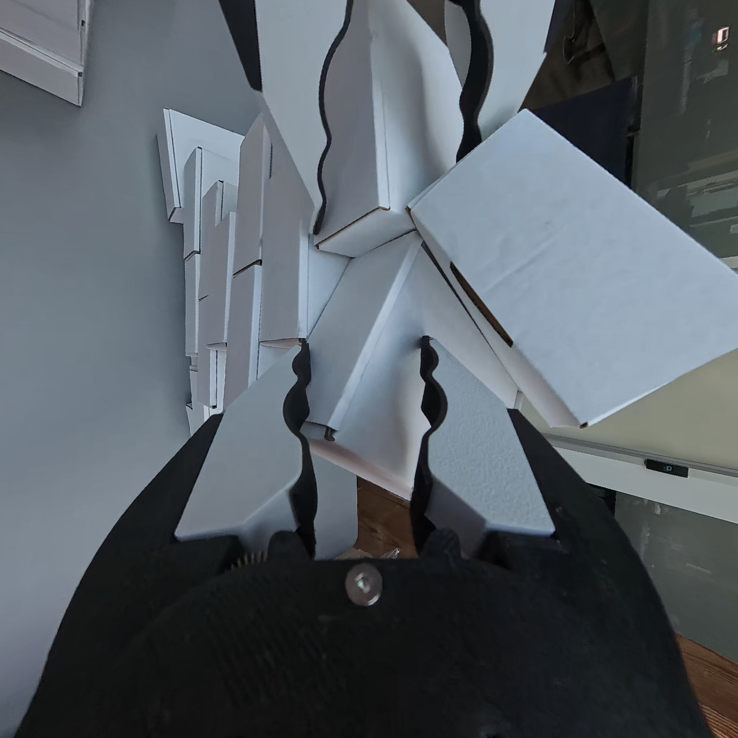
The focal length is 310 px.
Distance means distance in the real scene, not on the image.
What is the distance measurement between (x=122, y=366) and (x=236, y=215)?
25.7cm

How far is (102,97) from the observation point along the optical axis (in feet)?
1.131

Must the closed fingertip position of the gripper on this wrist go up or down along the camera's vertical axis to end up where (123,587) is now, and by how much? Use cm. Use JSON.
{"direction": "down", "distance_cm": 5.1}

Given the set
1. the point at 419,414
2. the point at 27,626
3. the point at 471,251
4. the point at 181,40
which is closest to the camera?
the point at 471,251

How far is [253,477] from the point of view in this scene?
7.2cm

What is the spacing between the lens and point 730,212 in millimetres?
1640

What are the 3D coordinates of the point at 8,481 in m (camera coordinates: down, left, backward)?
(0.114, 0.364, -0.312)

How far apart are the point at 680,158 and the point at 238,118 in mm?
2682

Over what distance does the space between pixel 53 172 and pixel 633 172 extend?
2979 mm

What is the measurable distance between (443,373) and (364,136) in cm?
10.6

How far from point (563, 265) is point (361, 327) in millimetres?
76

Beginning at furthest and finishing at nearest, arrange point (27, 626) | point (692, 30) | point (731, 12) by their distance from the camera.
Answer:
point (692, 30) → point (731, 12) → point (27, 626)

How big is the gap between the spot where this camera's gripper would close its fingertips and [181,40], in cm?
52.3

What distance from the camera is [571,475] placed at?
0.239 ft

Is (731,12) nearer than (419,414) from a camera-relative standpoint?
No

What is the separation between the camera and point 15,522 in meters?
0.317

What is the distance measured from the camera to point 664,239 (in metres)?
0.087

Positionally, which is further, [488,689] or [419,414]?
[419,414]

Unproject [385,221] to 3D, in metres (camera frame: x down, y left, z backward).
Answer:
(-0.064, -0.007, -0.135)

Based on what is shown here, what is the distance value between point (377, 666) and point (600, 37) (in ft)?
19.192

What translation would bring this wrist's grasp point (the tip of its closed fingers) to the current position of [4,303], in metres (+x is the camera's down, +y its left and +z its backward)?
(-0.051, 0.358, -0.152)

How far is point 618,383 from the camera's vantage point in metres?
0.087

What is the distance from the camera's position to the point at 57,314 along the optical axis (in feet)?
1.082

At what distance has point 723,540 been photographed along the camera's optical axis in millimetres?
1440

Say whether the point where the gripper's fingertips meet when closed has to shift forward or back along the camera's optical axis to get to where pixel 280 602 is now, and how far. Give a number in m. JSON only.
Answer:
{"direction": "back", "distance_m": 0.105}

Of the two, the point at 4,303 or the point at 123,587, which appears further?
the point at 4,303

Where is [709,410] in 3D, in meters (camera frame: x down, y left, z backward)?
(0.199, -1.624, -1.477)
